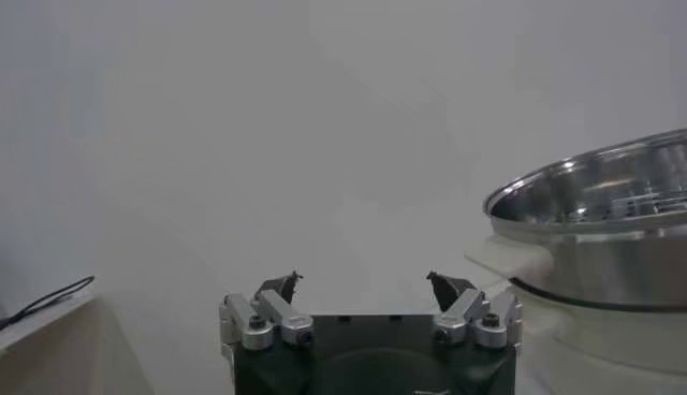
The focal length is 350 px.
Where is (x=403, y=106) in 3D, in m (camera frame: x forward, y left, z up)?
(0.611, -0.100, 0.159)

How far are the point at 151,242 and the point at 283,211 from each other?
23.5 centimetres

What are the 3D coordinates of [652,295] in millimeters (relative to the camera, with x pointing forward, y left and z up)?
(245, -215, -68)

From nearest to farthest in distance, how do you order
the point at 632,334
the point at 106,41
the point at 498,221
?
the point at 632,334 < the point at 498,221 < the point at 106,41

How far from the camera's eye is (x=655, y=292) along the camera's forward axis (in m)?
0.243

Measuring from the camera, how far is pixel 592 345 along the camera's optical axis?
0.940ft

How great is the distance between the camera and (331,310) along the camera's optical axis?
0.669 meters

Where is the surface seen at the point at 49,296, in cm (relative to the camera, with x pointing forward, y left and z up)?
(56.5, 47.7, -15.8)

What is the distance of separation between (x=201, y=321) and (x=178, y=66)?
1.463 feet

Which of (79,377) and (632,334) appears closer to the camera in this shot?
(632,334)

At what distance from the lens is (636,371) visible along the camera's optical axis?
269 millimetres

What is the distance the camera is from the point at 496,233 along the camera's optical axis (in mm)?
346

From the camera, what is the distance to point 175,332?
2.113 ft

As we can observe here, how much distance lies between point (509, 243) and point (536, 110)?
0.406 m

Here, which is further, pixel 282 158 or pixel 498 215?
pixel 282 158

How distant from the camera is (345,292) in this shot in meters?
0.663

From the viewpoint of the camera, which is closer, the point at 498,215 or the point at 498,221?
the point at 498,221

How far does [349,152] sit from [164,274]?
391 mm

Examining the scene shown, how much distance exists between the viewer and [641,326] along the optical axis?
0.256 m

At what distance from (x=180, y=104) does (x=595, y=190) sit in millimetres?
618

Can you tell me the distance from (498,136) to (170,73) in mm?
568

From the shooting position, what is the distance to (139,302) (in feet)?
2.059

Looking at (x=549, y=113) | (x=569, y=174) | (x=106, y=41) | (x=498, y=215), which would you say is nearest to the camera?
(x=498, y=215)
